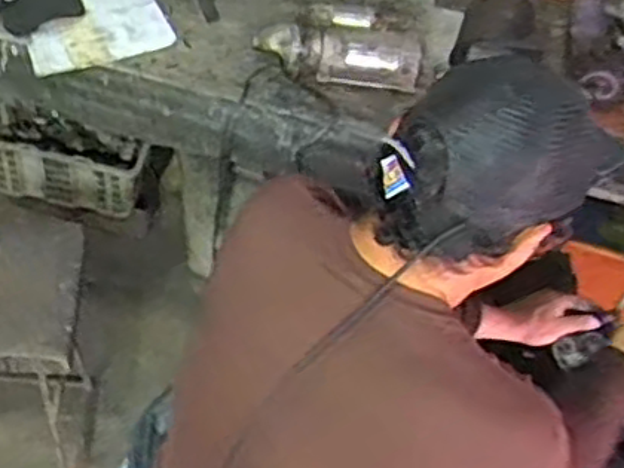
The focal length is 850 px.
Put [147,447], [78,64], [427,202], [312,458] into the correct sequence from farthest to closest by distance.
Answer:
1. [78,64]
2. [147,447]
3. [312,458]
4. [427,202]

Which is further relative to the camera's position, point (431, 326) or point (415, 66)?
point (415, 66)

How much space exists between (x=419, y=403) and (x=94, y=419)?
3.111ft

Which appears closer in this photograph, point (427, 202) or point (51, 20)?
point (427, 202)

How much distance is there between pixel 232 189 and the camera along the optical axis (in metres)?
1.596

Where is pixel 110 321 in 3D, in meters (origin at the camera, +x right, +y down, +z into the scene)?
(-0.437, 0.192, 1.827)

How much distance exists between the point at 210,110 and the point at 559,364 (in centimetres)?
67.9

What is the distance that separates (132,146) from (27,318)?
2.390ft

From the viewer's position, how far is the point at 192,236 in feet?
5.952

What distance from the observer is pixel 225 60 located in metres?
1.524

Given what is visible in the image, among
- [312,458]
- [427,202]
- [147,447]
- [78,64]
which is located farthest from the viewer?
[78,64]

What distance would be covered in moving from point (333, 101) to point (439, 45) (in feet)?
0.788

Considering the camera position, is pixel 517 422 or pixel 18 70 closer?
pixel 517 422

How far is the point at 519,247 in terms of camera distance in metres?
0.832

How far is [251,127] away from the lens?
145.5cm

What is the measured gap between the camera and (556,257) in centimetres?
148.3

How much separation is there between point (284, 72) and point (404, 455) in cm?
77.9

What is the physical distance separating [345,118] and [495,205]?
68.8 cm

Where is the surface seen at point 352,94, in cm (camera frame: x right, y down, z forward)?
(6.6, -24.0, 148.7)

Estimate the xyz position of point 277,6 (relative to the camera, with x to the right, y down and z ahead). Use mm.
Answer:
(-70, -451, 1688)

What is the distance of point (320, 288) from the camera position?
2.937ft

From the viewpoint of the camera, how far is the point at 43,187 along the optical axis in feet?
5.986

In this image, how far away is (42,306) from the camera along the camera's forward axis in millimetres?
1194
